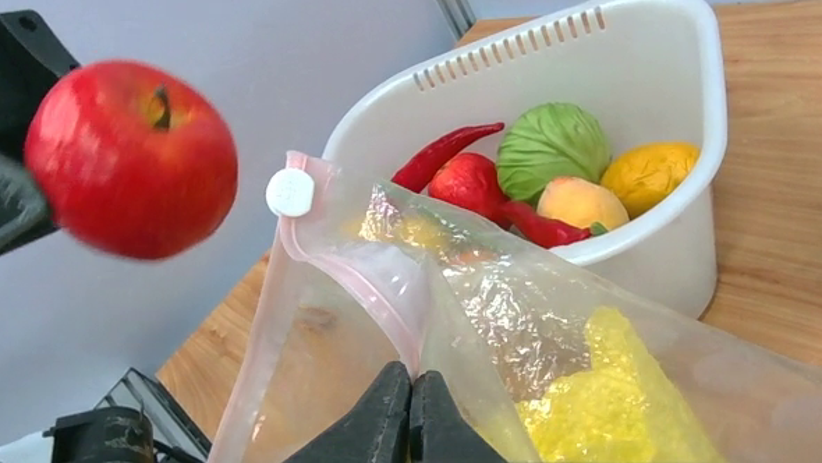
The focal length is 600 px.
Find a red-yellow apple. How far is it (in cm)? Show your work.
Location: (128, 145)
Opposite edges: (90, 246), (175, 77)
Apparent span = sqrt((175 - 90)^2 + (246 - 77)^2) = 189 px
Actual span ≈ 7.2 cm
Distance = focal length * actual span / apparent span = 600 * 7.2 / 189 = 22.9 cm
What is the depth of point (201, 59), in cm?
73.4
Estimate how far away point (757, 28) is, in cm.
61.0
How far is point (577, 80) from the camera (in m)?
0.529
